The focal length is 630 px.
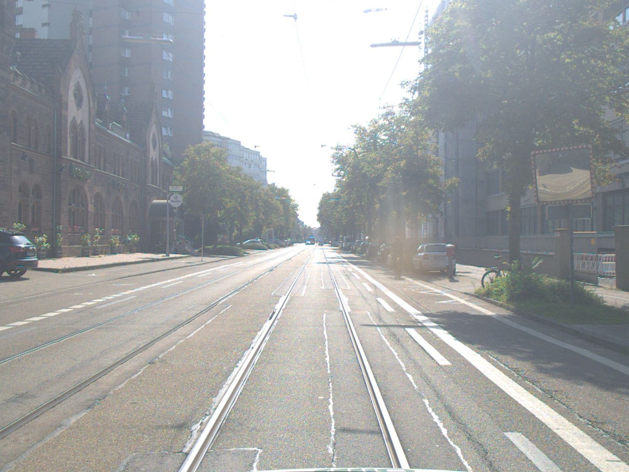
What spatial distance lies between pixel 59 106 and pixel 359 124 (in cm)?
2706

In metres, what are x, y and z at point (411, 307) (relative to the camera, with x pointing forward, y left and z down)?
(14.72, -2.25, 1.58)

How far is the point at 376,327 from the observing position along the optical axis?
11.3 meters

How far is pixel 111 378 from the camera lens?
6976 millimetres

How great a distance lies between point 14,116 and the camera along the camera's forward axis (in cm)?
3067

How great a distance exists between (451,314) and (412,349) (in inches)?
179

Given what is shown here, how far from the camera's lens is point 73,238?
36.8 metres

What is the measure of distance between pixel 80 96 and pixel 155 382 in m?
34.8

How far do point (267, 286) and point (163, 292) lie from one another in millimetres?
3558

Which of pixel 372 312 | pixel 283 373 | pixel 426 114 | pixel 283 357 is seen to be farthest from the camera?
pixel 426 114

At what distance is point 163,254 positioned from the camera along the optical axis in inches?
1918

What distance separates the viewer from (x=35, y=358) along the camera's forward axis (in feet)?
27.0

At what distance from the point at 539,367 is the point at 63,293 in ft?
46.6

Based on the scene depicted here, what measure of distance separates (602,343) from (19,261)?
60.5 ft

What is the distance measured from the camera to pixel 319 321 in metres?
12.0

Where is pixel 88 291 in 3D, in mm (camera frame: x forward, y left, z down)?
(18769, 6621, 1549)

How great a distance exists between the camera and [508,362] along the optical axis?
810 cm

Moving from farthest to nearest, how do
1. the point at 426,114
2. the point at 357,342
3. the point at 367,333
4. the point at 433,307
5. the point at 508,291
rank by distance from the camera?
1. the point at 426,114
2. the point at 508,291
3. the point at 433,307
4. the point at 367,333
5. the point at 357,342

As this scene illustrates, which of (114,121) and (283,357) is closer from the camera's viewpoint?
(283,357)

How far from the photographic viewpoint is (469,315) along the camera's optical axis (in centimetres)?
1334

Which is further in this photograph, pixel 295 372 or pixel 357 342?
pixel 357 342

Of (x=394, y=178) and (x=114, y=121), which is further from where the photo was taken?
(x=114, y=121)

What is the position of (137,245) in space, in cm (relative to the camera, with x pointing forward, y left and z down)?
(5047, 1398, 74)
